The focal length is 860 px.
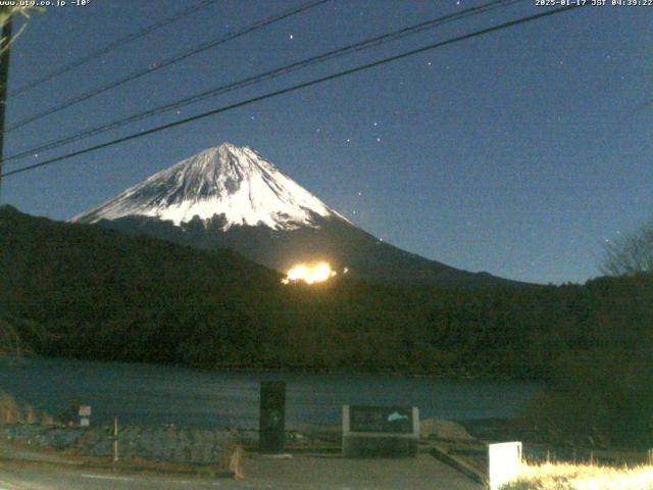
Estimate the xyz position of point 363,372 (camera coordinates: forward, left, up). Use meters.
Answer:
(63.62, -2.76, -9.40)

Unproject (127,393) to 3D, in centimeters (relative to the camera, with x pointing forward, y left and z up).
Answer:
(4244, 985, -733)

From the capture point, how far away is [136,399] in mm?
39469

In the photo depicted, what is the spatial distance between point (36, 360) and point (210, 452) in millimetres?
40287

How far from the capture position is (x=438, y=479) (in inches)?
585

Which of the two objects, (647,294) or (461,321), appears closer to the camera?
(647,294)

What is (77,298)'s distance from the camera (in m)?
69.8

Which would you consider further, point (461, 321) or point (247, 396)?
point (461, 321)

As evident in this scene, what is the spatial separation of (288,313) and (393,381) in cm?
1672

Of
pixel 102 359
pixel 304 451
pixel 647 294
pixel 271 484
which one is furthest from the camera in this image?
pixel 102 359

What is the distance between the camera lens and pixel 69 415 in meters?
25.2

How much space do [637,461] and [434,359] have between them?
46151 millimetres

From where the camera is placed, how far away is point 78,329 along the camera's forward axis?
6506 centimetres

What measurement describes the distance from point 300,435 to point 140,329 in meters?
49.2

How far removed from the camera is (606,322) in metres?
26.5

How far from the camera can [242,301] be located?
240 ft

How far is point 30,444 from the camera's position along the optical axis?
16766 millimetres

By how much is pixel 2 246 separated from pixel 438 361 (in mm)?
37109

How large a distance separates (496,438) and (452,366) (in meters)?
35.8

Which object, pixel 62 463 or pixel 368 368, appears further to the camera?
pixel 368 368

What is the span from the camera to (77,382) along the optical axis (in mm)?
47156

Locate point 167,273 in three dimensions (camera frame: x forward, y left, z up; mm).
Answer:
(78375, 14465, -2558)

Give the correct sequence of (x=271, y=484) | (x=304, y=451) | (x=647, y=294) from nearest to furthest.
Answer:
(x=271, y=484) → (x=304, y=451) → (x=647, y=294)
